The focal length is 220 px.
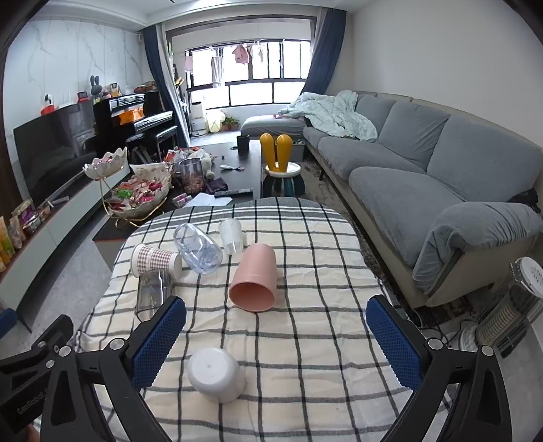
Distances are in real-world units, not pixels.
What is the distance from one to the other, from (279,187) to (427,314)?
1.265 m

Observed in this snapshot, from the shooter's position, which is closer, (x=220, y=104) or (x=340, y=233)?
(x=340, y=233)

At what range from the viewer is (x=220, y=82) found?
3.688 m

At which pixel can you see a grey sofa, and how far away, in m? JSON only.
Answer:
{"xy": [432, 190], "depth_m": 0.888}

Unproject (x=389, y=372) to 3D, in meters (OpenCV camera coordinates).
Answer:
(0.167, 0.211, 0.219)

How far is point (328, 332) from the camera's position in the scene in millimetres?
295

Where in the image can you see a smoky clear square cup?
(152, 289)

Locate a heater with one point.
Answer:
(514, 303)

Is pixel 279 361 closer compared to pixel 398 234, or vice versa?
pixel 279 361

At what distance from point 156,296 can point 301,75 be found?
5.021 metres

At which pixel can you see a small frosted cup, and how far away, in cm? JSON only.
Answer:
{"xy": [232, 236], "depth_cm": 44.0}

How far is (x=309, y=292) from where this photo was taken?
362mm

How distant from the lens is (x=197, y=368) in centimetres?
19.4

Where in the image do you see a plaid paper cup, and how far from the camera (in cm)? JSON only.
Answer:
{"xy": [156, 260], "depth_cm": 36.2}

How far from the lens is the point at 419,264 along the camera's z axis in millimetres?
551

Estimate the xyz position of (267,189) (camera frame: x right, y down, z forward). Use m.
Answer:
(-0.028, -0.235, 1.599)

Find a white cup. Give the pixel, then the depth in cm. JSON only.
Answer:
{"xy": [216, 374], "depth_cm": 19.0}

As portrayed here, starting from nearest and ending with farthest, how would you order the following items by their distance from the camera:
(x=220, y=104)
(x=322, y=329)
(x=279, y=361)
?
1. (x=279, y=361)
2. (x=322, y=329)
3. (x=220, y=104)

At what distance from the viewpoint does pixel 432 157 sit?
111.0 cm

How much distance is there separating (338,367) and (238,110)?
4906 mm

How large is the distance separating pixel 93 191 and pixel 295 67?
440.0 cm

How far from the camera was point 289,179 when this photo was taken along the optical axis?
152.3 centimetres

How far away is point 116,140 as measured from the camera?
1.890 metres
